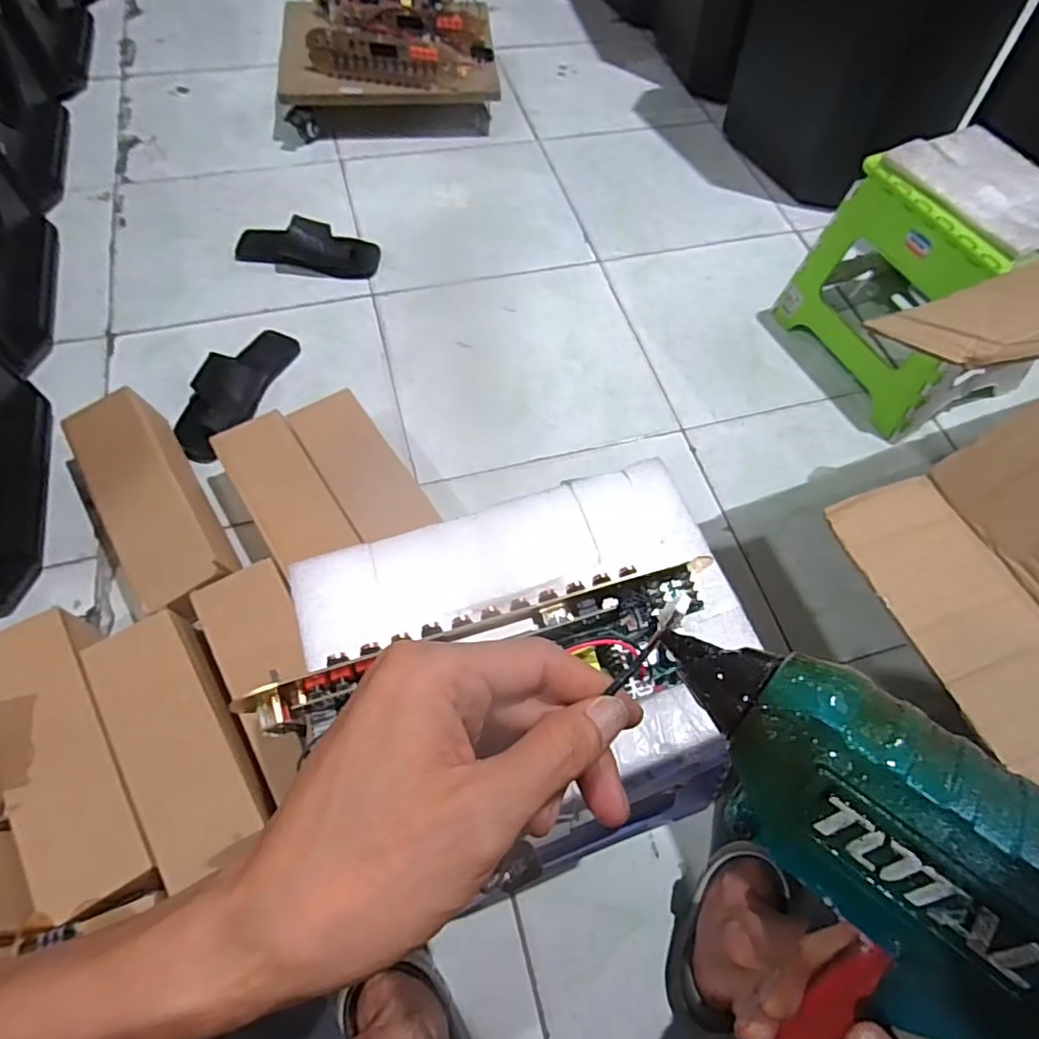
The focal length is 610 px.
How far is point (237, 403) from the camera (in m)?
0.84
